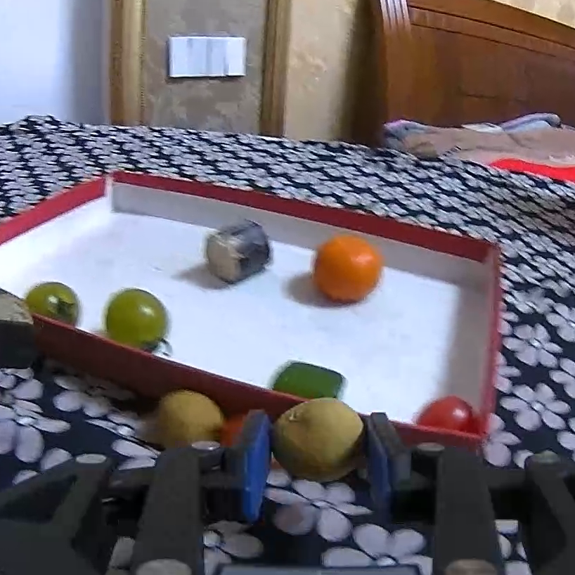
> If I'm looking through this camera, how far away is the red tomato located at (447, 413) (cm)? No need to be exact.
Approx. 21 cm
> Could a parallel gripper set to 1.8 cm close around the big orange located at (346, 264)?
No
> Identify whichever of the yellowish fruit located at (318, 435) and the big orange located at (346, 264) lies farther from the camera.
The big orange
